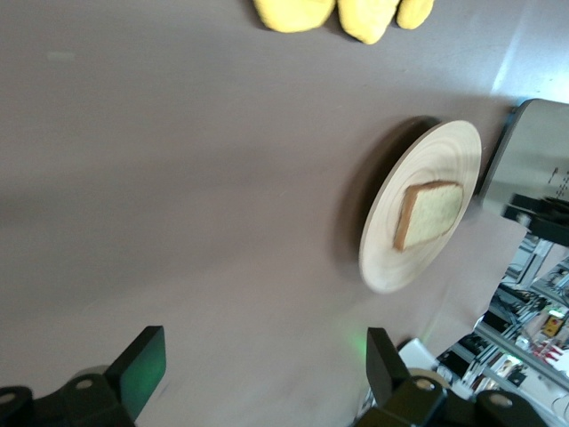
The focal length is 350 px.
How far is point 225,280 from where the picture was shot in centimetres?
40.4

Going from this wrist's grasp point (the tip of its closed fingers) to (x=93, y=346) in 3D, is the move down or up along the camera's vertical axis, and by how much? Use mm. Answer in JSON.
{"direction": "down", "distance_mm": 63}

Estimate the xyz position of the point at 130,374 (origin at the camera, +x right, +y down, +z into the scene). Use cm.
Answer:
(-5.4, 5.5, 11.8)

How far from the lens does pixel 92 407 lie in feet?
0.30

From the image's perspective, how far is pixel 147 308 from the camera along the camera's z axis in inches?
13.78

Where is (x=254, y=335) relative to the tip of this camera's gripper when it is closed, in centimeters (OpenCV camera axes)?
(-3.6, 10.5, 32.1)

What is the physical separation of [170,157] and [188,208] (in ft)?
0.18

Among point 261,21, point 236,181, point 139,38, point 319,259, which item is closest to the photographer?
point 139,38

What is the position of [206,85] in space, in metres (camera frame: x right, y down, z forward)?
(-0.068, -0.111, 0.290)

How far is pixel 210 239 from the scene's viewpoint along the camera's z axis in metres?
0.36

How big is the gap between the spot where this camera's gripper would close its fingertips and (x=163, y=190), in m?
0.19

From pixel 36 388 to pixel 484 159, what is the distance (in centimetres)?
81.5

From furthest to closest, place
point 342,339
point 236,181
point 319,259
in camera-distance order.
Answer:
1. point 342,339
2. point 319,259
3. point 236,181

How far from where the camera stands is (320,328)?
597 mm

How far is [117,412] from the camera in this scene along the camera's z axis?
0.279 feet

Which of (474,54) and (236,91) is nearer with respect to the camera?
(236,91)

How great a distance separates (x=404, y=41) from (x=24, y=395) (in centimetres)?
46.6

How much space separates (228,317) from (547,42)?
30.68 inches

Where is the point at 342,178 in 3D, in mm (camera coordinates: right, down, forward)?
(73, -52, 457)

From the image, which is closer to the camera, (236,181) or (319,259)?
(236,181)

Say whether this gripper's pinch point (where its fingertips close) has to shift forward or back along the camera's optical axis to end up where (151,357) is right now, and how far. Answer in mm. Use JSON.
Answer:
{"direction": "back", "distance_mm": 28}

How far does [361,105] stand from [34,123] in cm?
32.9

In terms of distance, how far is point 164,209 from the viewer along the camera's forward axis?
315mm

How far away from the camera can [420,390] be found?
102mm

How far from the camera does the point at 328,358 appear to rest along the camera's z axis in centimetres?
66.9

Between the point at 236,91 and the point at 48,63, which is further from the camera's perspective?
the point at 236,91

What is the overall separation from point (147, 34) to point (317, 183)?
247 mm
